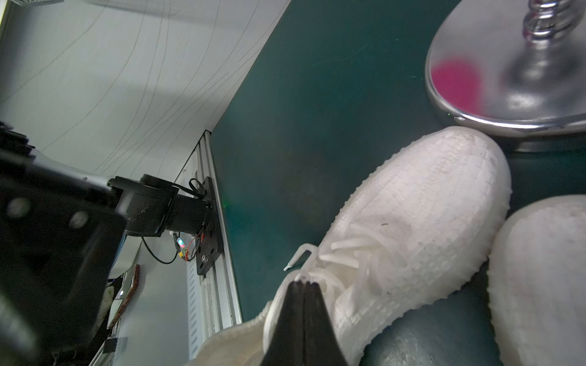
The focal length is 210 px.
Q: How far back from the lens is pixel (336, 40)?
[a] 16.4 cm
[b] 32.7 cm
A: b
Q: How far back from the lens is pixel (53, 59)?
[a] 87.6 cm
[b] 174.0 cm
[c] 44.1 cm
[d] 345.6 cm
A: c
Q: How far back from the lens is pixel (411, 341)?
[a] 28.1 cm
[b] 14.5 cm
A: b
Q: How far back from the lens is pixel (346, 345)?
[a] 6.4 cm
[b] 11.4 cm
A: b
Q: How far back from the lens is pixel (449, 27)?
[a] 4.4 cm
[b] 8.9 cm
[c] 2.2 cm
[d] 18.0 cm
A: d
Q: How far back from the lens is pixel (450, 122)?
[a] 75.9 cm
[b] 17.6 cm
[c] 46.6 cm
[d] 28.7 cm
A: b
